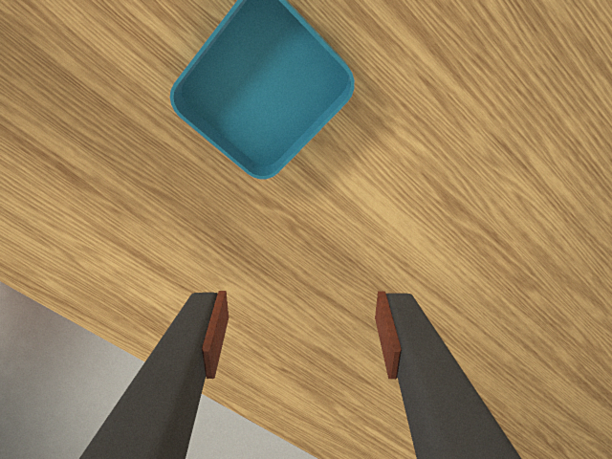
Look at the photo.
What's the distance to the surface at x=21, y=360 from the camera position?
a: 791 mm
b: 1712 mm
-> b
Need the farther of the surface at x=522, y=252 and the tray at x=262, y=86 from the camera.
a: the tray at x=262, y=86
b: the surface at x=522, y=252
-> b
Depth of the surface at x=200, y=417 from the viewer?
a: 887 mm
b: 1884 mm
c: 417 mm
-> b
From the tray at x=262, y=86, how far is the surface at x=21, y=360?
a: 2681 mm
b: 1909 mm
-> b
how far the surface at x=200, y=417 from the surface at x=271, y=182
a: 3894 mm
b: 5681 mm
c: 1830 mm
d: 2670 mm
-> c
Looking at this photo, what's the depth of the surface at x=271, y=182?
a: 180 mm
b: 337 mm
c: 96 mm
d: 51 mm
-> b
Which is at a greater distance from the camera, the surface at x=494, y=225 or the surface at x=252, y=359?
a: the surface at x=252, y=359
b: the surface at x=494, y=225
-> a
What's the camera's distance to the surface at x=552, y=348?
a: 425 mm
b: 297 mm
-> a
